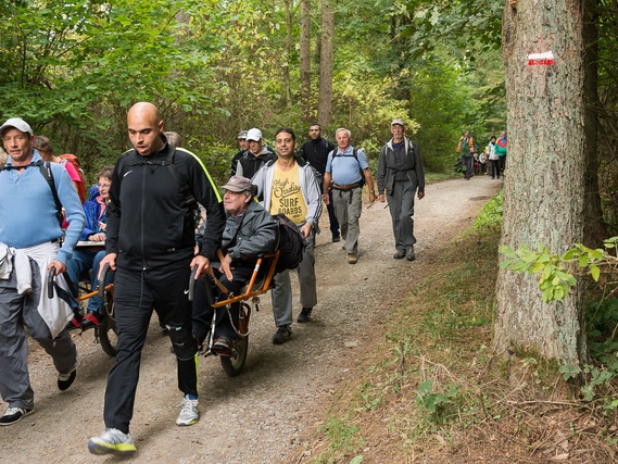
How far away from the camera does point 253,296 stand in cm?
581

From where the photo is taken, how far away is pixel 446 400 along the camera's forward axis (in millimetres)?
4287

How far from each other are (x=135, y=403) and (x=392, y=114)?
1990 cm

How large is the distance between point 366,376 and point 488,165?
91.6ft

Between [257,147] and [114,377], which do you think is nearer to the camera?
[114,377]

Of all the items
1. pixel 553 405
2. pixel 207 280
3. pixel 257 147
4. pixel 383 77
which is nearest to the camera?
pixel 553 405

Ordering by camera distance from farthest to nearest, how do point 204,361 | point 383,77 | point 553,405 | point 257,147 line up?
point 383,77, point 257,147, point 204,361, point 553,405

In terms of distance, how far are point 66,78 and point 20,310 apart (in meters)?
6.76

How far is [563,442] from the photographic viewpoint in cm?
395

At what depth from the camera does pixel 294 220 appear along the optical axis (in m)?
7.39

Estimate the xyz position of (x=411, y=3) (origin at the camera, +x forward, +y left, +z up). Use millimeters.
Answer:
(7557, -1188, 2654)

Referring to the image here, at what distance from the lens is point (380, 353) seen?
20.0 ft

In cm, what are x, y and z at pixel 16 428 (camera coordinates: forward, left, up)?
(535, 243, -163)

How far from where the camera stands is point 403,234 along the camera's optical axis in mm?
11181

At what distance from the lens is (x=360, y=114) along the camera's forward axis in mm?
23732

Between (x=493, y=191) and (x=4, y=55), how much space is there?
16708mm

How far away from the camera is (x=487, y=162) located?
32.3 metres

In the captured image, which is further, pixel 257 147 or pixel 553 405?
pixel 257 147

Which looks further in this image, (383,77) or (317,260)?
(383,77)

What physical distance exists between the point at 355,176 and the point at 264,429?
6.74m

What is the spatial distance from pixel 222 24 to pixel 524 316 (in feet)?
31.4

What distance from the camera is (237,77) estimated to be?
16.7 m

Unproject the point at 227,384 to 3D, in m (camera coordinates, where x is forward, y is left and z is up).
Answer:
(6.02, 0.76, -1.41)
